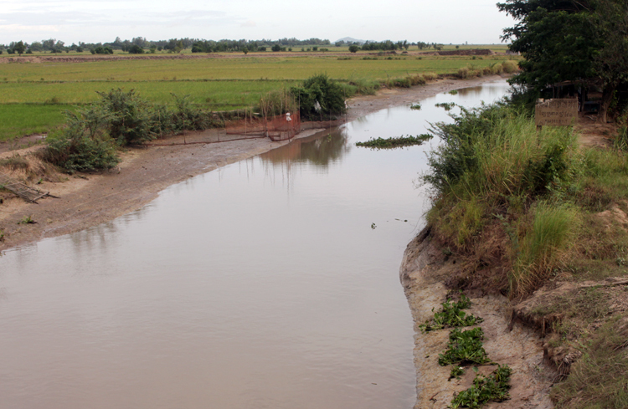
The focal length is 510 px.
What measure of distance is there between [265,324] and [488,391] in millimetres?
3210

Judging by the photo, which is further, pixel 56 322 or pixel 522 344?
pixel 56 322

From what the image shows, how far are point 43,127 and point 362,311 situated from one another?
15.8 metres

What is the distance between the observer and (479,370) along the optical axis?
5195 mm

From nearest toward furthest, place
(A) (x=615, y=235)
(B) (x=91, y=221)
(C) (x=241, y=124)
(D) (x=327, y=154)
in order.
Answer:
(A) (x=615, y=235)
(B) (x=91, y=221)
(D) (x=327, y=154)
(C) (x=241, y=124)

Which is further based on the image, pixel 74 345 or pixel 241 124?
pixel 241 124

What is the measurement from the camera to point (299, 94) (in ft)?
80.8

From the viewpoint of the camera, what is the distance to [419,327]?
21.9 feet

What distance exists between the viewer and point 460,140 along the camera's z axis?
375 inches

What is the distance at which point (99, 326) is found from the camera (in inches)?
277

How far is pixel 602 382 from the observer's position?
12.4 ft

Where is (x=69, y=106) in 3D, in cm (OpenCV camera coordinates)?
(-1131, -452, 2370)

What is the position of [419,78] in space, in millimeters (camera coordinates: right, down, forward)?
(9173, -11037, 44812)

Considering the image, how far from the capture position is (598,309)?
15.7ft

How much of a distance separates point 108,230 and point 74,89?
2611 cm

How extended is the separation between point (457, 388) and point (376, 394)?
2.91ft

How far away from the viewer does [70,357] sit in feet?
20.7

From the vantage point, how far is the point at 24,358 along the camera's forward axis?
6.35 m

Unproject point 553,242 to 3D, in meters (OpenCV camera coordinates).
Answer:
(2.79, 0.45, 5.99)

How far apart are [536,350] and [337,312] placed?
2.90m

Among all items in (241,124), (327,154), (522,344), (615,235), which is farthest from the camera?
(241,124)

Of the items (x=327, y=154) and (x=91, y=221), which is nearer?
(x=91, y=221)

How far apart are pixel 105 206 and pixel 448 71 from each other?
48.6 m
